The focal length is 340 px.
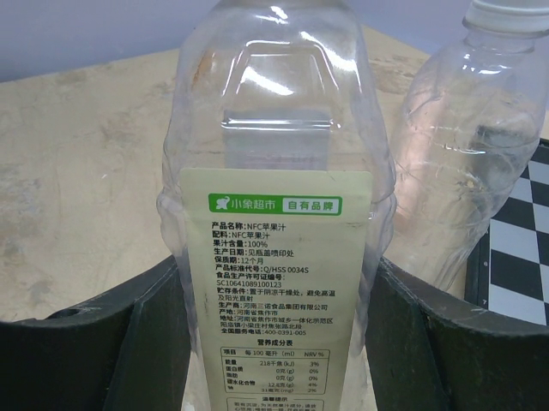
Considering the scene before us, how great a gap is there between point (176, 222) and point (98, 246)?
22.9 cm

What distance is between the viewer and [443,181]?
156 mm

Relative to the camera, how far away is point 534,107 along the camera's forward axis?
0.427 feet

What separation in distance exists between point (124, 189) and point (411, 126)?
270mm

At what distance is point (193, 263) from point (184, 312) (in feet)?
0.107

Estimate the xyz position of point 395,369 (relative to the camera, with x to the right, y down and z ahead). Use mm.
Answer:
(31, 43, 91)

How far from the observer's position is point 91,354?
0.061m

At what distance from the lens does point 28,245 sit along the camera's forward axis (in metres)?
0.279

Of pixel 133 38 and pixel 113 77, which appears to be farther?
pixel 133 38

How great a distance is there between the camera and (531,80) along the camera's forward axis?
127 millimetres

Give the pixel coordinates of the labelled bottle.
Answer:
(274, 128)

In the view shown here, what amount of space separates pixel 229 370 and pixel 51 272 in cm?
22.2

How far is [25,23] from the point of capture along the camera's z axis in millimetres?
498

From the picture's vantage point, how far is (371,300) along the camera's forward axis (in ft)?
0.379

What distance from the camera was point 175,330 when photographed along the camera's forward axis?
10.8 centimetres

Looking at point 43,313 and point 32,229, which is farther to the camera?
point 32,229

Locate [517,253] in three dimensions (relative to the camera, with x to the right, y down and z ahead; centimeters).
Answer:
(18.3, 3.3, 25.8)
